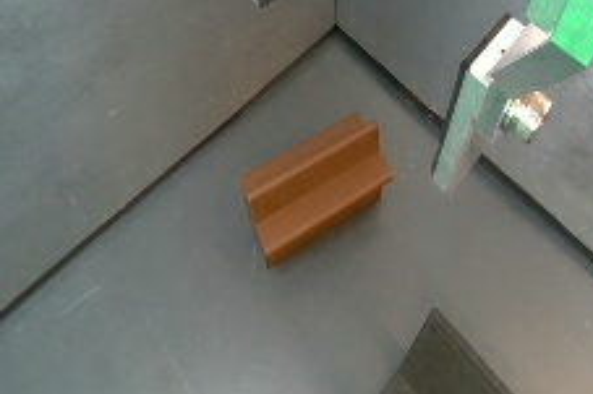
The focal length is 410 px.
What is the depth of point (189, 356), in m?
0.272
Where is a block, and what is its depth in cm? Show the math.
Pixel: (304, 194)
Edges: (253, 223), (379, 153)
Size in pixels = √((379 - 253)² + (223 - 153)²) = 144 px
Actual size ≈ 9.9 cm
Depth = focal length · actual size / size in pixels = 410 · 9.9 / 144 = 28.2 cm
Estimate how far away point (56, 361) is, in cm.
26.9
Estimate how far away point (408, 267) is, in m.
0.302
